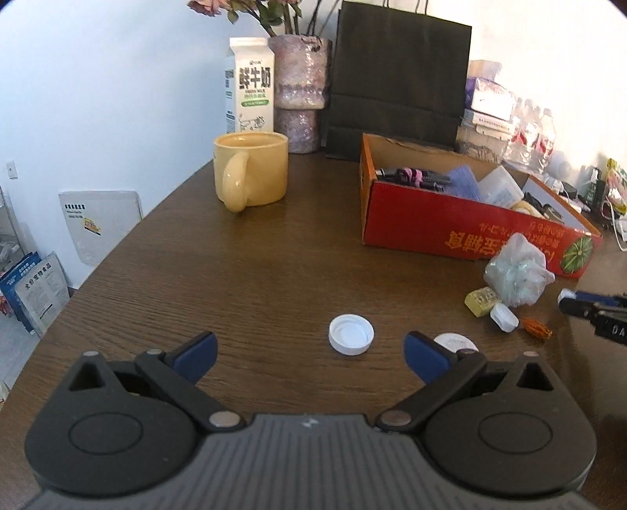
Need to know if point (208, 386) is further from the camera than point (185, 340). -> no
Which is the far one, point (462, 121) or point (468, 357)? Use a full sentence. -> Of point (462, 121) and point (468, 357), the one with the larger depth is point (462, 121).
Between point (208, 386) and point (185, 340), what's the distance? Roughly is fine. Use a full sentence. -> From point (208, 386) to point (185, 340) it is 42 millimetres.
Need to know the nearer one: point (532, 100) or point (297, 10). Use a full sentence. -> Between point (532, 100) and point (297, 10), the one that comes first in depth is point (297, 10).
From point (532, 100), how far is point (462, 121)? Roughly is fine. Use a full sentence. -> Point (462, 121) lies at a distance from point (532, 100) of about 294 millimetres.
